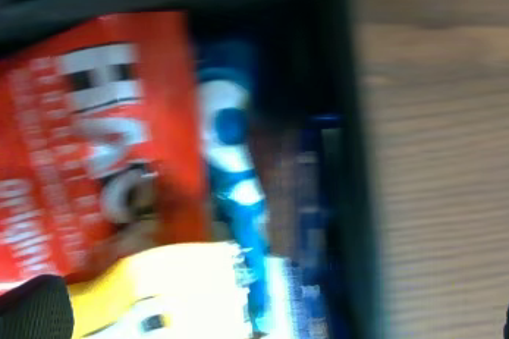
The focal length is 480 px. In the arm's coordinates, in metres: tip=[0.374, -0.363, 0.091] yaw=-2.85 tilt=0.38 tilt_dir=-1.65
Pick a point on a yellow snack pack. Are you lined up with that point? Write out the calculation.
Yellow snack pack: at (162, 330)
Where the gripper would land: (257, 228)
Gap right in the picture ≈ -0.027 m
Gap up in the picture ≈ -0.022 m
Picture right, in the arm's axes = (cos(yaw), sin(yaw)) = (cos(-2.85), sin(-2.85)) = (-0.958, -0.287)
Picture up, in the arm's axes = (-sin(yaw), cos(yaw)) = (0.287, -0.958)
Move = gap right * picture right + gap up * picture up = -0.027 * (-0.958, -0.287) + (-0.022) * (0.287, -0.958) = (0.020, 0.029) m
Target = tip + move = (0.374, -0.363) + (0.020, 0.029) = (0.394, -0.334) m
Distance to move = sqrt(0.020^2 + 0.029^2) = 0.035 m
Lined up (within 0.02 m)? 0.035 >= 0.02, so no
